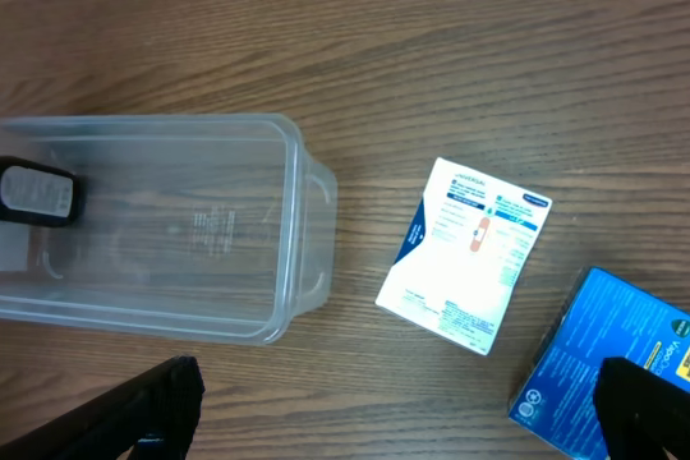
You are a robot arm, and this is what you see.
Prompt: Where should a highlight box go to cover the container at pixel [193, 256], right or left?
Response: Left.

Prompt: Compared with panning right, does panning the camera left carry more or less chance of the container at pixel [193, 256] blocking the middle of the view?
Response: More.

